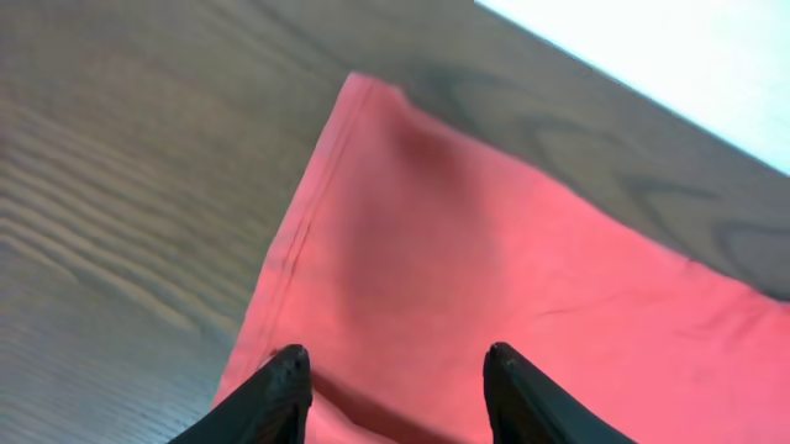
(1) If I wanted my jaws lined up with the coral-red garment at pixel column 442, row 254, how far would I slide sideways? A rough figure will do.
Solution: 33mm right
(2) Measured only along the gripper's pointing direction, how far away from the fingertips is the coral-red garment? A rough figure will do.
Solution: around 183mm
